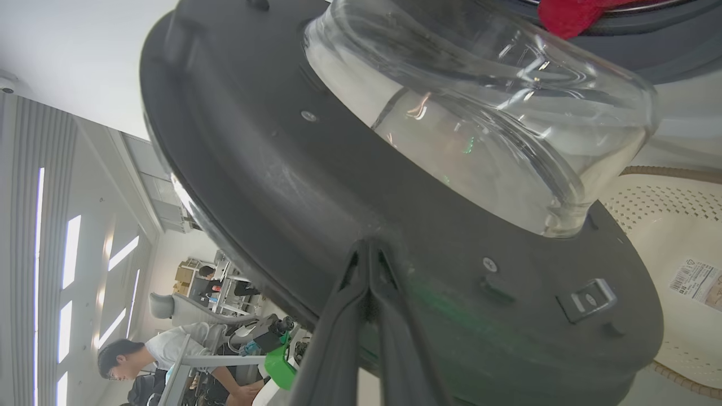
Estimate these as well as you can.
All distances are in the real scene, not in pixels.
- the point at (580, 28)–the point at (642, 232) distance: 379 mm
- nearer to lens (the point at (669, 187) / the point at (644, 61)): the point at (644, 61)
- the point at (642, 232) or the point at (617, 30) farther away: the point at (642, 232)
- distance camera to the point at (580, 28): 302 mm
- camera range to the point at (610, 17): 291 mm
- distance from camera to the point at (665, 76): 254 mm
